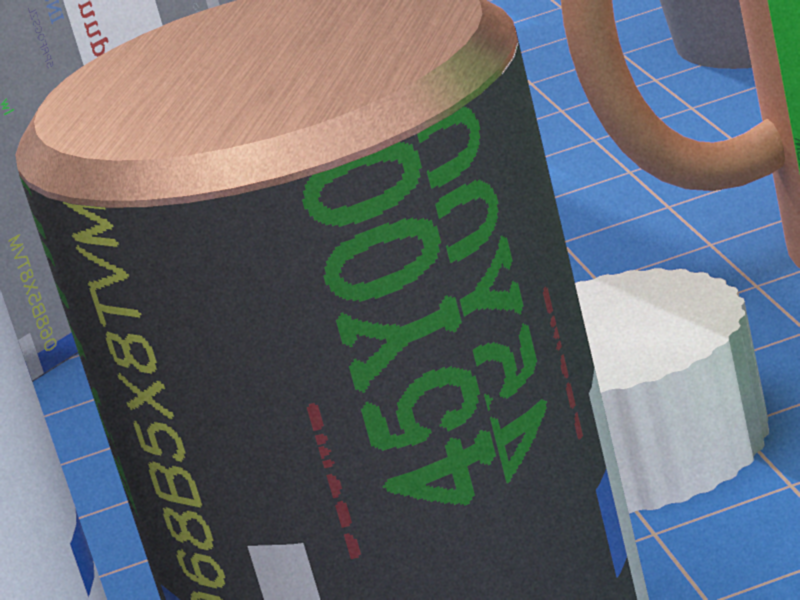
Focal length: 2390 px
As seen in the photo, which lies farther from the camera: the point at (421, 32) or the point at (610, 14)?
the point at (610, 14)
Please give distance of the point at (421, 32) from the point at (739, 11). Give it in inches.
10.7 inches
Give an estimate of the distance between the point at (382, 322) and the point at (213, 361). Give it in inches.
0.9 inches
